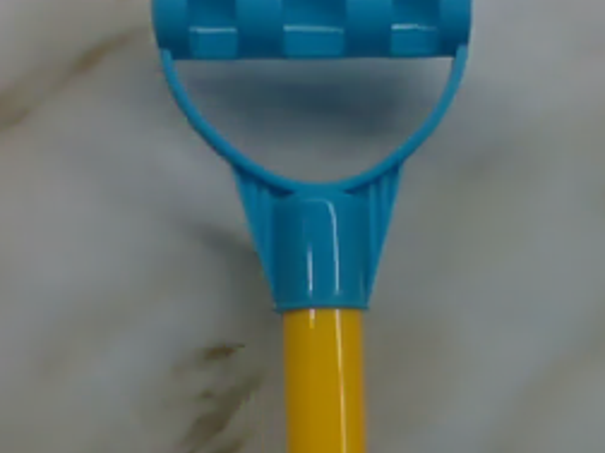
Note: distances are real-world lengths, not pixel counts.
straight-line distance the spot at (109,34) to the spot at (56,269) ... 63 millimetres
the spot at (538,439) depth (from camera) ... 282 millimetres
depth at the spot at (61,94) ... 290 millimetres
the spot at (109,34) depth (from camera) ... 292 millimetres
